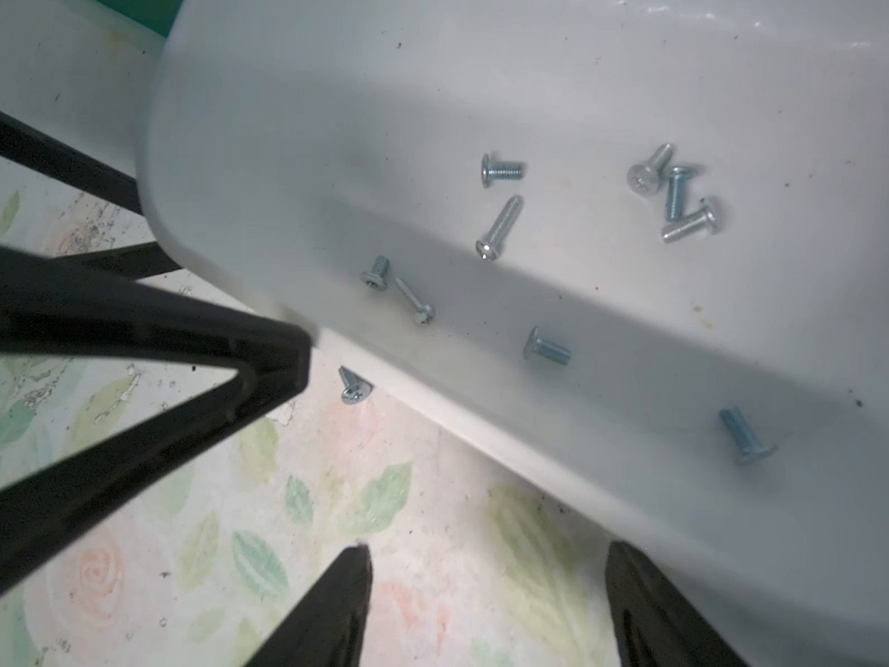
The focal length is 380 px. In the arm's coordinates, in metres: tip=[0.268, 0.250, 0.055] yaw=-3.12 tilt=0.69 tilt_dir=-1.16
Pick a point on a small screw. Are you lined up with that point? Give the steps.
Small screw: at (426, 312)
Spot straight below the gripper: (515, 511)
Error right in the picture: about -0.031 m
Error up in the picture: about 0.069 m
Picture right, in the arm's axes = (cos(yaw), sin(yaw)) = (cos(-3.12), sin(-3.12)) = (-1.000, -0.022)
Picture up, in the arm's axes = (-sin(yaw), cos(yaw)) = (0.022, -1.000)
Move = error right * picture right + error up * picture up = -0.031 * (-1.000, -0.022) + 0.069 * (0.022, -1.000) = (0.033, -0.068) m
New position = tip + move = (0.268, 0.250) + (0.033, -0.068) = (0.301, 0.182) m
Length of the move = sqrt(0.033^2 + (-0.068)^2) = 0.076 m
Lined up (within 0.02 m)? 0.076 >= 0.02, so no
